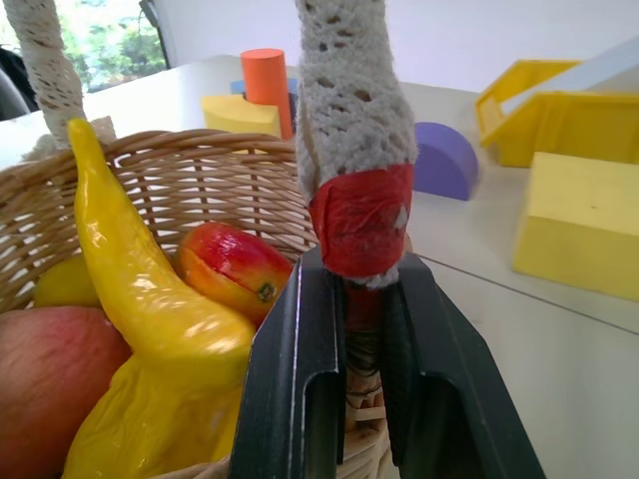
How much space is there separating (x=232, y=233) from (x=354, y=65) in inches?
5.58

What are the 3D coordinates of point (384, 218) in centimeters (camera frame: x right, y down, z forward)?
(1.1, -0.3, 6.2)

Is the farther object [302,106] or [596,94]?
[596,94]

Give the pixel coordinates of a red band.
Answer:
[361, 221]

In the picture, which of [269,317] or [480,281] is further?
[480,281]

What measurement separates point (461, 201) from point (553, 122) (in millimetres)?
107

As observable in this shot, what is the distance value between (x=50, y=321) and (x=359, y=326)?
0.492 ft

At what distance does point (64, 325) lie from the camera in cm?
16.4

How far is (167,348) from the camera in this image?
13.9 cm

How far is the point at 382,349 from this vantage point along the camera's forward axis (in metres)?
0.08

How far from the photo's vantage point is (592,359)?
209 mm

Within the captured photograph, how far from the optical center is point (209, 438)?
0.450 feet

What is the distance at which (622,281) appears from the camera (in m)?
0.24

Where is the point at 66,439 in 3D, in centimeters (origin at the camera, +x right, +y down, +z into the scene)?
(-9.3, 7.5, 14.6)

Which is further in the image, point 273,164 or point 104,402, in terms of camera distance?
point 273,164

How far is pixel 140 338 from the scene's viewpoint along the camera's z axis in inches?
5.69

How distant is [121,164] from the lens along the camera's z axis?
216 millimetres

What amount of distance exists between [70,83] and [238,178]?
9.3cm
